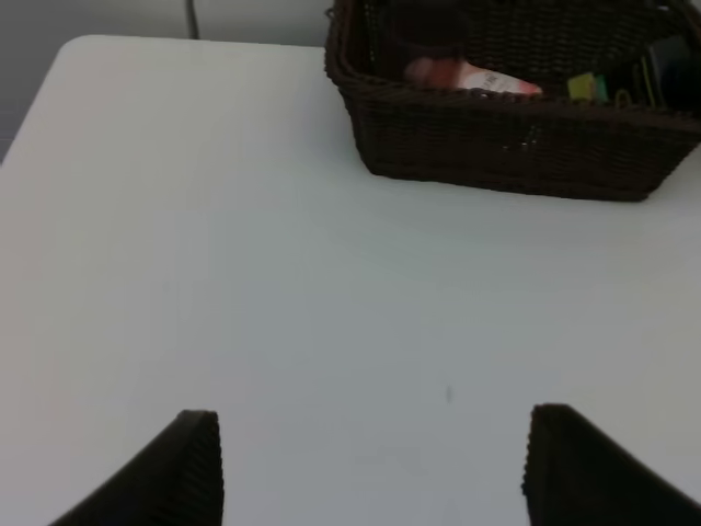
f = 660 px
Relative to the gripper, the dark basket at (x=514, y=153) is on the right.
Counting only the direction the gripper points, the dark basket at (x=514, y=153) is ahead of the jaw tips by 39.1 centimetres.
